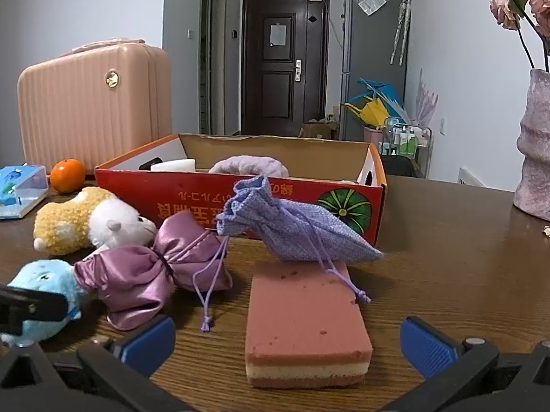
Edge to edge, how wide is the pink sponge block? 6.9 centimeters
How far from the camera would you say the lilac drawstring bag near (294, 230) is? 23.6 centimeters
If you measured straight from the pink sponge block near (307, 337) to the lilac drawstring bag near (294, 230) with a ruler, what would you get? 7.7 centimeters
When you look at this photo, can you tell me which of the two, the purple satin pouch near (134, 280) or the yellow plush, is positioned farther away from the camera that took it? the yellow plush
